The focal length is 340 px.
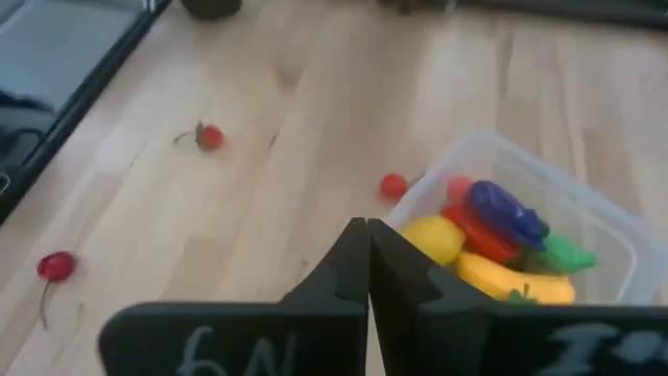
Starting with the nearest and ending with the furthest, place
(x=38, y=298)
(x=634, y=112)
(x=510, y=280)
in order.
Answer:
1. (x=510, y=280)
2. (x=38, y=298)
3. (x=634, y=112)

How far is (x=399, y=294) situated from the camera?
69mm

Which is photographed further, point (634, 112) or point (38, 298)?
point (634, 112)

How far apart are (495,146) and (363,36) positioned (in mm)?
253

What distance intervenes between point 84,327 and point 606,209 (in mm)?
495

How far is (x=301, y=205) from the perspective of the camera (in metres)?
0.337

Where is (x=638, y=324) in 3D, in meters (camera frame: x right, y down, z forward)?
(0.032, 0.014, 0.035)

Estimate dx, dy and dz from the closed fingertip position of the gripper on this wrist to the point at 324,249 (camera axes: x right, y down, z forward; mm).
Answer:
(-19, 40, 206)

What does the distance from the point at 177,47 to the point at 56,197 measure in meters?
0.238

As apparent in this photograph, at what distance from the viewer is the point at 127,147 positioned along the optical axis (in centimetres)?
37.3

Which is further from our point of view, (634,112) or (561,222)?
(634,112)

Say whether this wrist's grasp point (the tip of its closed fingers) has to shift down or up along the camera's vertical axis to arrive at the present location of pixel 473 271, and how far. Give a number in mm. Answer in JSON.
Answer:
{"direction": "down", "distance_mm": 51}

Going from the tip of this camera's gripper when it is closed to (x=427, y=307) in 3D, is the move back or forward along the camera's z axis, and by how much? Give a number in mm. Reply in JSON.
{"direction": "back", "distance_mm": 53}

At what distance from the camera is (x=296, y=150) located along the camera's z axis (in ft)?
1.207

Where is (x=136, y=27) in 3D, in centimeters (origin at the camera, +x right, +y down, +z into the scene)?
(-27.4, -22.1, 46.7)

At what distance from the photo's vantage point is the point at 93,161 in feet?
1.200

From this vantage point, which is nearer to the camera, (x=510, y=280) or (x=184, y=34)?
(x=510, y=280)

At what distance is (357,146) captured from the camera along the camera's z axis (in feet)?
1.214

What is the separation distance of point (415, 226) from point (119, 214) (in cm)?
28.7

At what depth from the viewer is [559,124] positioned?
0.381m

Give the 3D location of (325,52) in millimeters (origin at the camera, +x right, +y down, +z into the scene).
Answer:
(-10, -174, 441)

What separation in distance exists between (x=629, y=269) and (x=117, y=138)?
21.05 inches

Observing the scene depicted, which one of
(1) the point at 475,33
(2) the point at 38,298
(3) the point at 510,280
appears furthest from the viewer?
(1) the point at 475,33

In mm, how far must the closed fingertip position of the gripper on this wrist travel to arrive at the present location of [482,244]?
212

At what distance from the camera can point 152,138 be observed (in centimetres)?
37.9

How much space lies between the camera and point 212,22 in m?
0.474

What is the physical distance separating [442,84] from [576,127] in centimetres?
15.8
